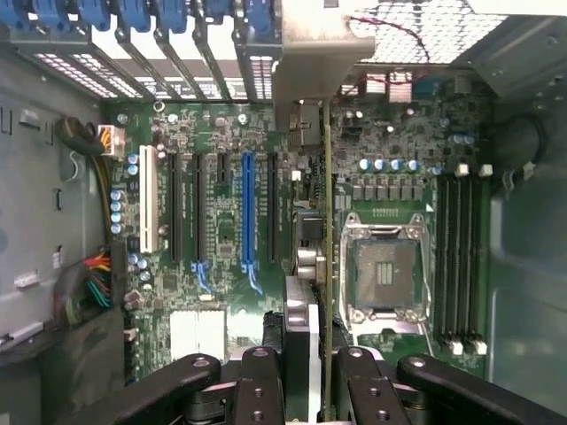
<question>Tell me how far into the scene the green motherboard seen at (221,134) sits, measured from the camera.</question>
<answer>29.0cm</answer>
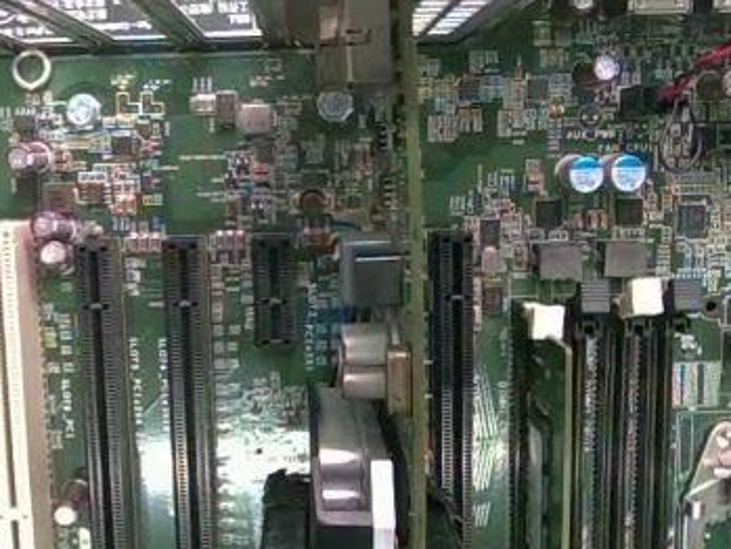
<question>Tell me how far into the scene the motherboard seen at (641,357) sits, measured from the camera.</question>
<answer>19.7cm</answer>
